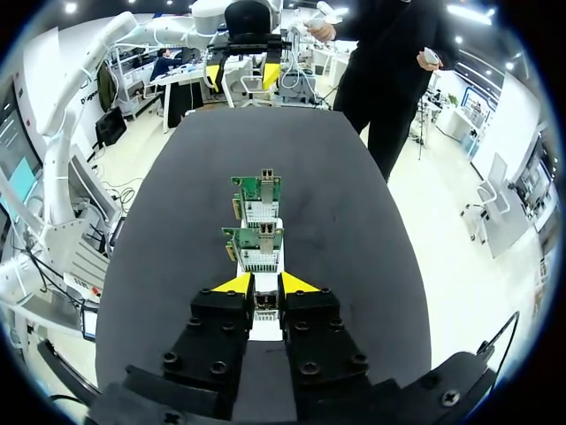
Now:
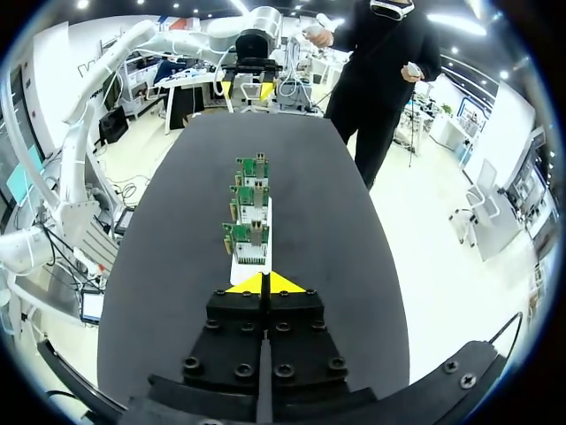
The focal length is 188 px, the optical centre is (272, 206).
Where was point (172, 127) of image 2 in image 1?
[170, 126]
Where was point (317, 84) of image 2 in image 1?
[319, 75]
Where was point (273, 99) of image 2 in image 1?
[275, 92]
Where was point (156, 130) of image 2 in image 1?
[155, 129]
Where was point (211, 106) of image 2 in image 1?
[211, 102]
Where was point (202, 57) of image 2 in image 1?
[188, 43]
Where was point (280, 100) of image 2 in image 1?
[283, 93]
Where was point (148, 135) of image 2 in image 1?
[146, 135]
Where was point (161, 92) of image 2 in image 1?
[158, 90]
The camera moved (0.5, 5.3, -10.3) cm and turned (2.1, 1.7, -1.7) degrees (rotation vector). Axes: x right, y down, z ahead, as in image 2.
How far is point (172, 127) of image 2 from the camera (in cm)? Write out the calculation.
Same point in image 1: (170, 126)
Lens distortion: too large to triangulate
Depth ~ 223.5 cm
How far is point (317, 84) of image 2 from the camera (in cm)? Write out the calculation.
Same point in image 1: (319, 75)
Lens distortion: too large to triangulate
Depth ~ 406.9 cm
